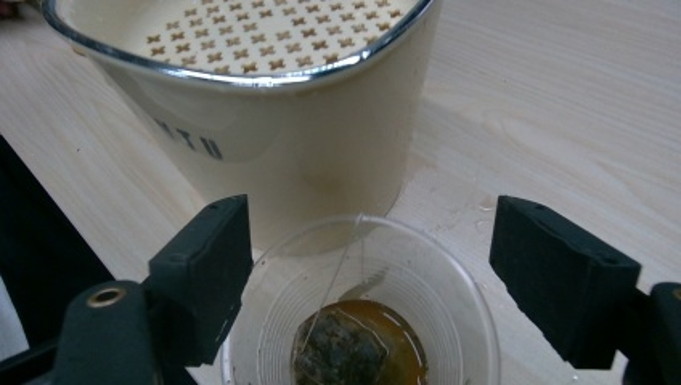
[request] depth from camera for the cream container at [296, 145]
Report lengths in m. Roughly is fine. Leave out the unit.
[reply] 0.12
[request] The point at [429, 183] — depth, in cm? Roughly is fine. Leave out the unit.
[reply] 23
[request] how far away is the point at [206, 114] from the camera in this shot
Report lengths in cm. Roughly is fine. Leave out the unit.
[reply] 11
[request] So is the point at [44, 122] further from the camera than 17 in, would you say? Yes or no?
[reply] no
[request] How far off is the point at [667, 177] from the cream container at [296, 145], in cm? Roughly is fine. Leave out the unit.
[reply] 25
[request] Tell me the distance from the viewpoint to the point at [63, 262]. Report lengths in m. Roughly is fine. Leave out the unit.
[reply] 0.21
